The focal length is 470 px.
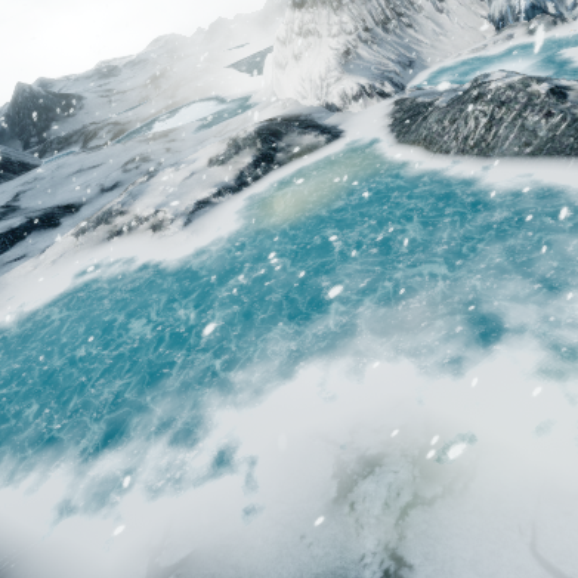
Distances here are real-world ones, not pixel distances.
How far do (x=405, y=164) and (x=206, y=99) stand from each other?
1996 cm

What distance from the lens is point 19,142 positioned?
1397 inches

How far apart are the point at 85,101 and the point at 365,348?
1489 inches

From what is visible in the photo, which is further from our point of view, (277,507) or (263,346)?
(263,346)

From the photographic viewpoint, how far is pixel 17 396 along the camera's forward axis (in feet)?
29.1

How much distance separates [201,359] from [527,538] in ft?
16.7

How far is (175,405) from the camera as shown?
6917 millimetres

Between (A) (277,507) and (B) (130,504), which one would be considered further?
(B) (130,504)

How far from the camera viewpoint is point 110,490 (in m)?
6.12

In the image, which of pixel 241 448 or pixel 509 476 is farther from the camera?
pixel 241 448

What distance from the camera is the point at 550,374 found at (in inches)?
187

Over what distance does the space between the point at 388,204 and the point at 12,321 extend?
27.9 feet

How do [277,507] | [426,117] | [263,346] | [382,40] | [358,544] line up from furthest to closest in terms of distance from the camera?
[382,40]
[426,117]
[263,346]
[277,507]
[358,544]

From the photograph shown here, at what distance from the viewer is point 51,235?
1446 centimetres

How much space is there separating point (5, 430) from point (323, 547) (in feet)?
20.1

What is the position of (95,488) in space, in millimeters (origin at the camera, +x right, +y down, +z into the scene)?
(-2278, 2374, 6240)

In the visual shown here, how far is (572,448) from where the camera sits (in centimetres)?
407

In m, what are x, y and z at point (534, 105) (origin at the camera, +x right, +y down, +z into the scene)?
(4.71, -3.51, 8.32)

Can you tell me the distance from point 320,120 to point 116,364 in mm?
9372

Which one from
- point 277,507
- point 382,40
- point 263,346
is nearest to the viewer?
point 277,507

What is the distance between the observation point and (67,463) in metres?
6.85

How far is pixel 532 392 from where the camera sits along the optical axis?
15.4ft

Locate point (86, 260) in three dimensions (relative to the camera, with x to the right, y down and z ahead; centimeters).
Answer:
(-490, -75, 1233)
